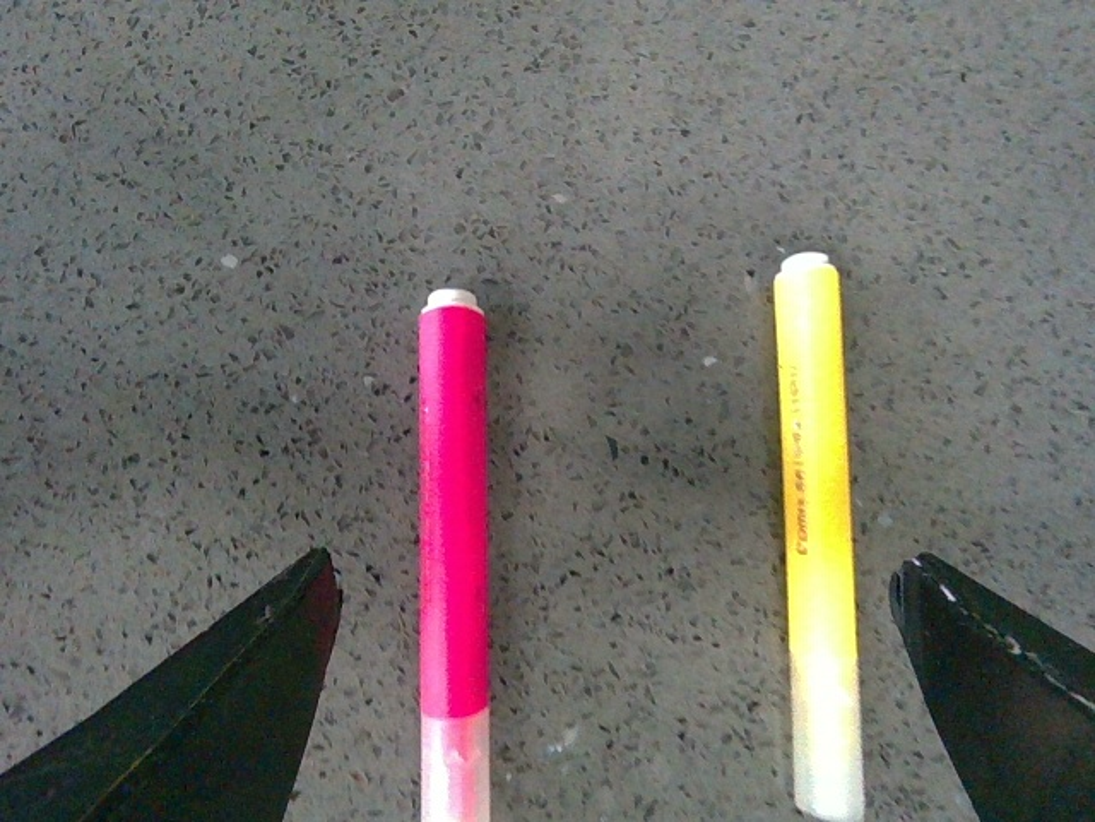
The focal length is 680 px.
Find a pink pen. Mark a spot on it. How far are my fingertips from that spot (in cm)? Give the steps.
Where the fingertips would meet: pixel (601, 572), depth ≈ 10.0 cm
Pink pen: pixel (454, 660), depth ≈ 14.7 cm
Forward = object depth − fingertip depth = 14.7 − 10.0 = 4.7 cm
Right of the fingertips ≈ -2.8 cm
Down from the fingertips ≈ 2.9 cm
Total distance = √(forward² + right² + down²) = √(4.7² + (-2.8)² + 2.9²) = 6.2 cm
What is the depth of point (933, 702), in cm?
9.0
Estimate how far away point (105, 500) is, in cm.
16.0
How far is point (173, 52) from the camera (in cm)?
17.8
